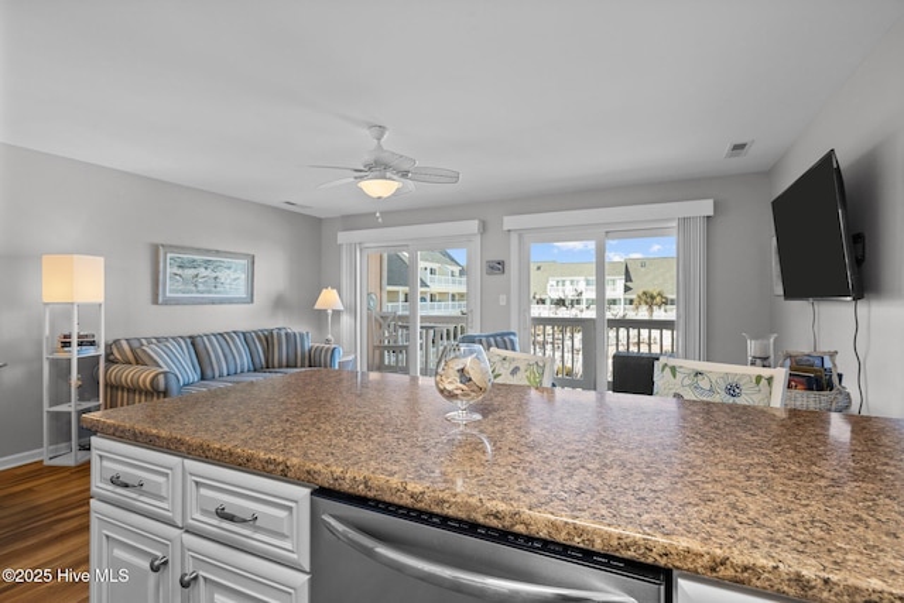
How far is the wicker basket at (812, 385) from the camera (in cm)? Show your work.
Edges: (785, 396), (851, 396)
True size ≈ 27.6 cm
Apparent size = 851 − 785 = 66 px
Focal length ≈ 460 px
Depth = focal length × true size / apparent size = 460 × 27.6 / 66 = 192.4 cm
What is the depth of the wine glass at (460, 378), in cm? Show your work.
Edges: (463, 343), (463, 423)
True size ≈ 20.1 cm
Apparent size = 423 − 343 = 80 px
Depth = focal length × true size / apparent size = 460 × 20.1 / 80 = 115.6 cm
